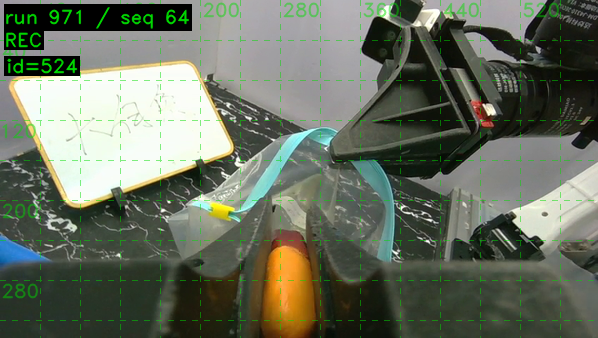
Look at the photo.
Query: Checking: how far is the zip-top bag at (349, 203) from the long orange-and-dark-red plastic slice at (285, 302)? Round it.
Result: 0.11 m.
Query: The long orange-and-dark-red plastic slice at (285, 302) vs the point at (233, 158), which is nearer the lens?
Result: The long orange-and-dark-red plastic slice at (285, 302).
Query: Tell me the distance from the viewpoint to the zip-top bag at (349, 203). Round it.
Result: 0.19 m.
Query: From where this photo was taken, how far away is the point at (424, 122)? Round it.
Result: 0.19 m.
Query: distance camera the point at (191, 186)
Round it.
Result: 0.55 m.
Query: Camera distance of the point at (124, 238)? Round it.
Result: 0.44 m.
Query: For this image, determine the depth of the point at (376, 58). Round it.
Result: 0.28 m.
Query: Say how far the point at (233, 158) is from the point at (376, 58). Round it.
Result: 0.42 m.
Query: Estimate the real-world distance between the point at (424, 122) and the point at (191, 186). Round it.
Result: 0.45 m.
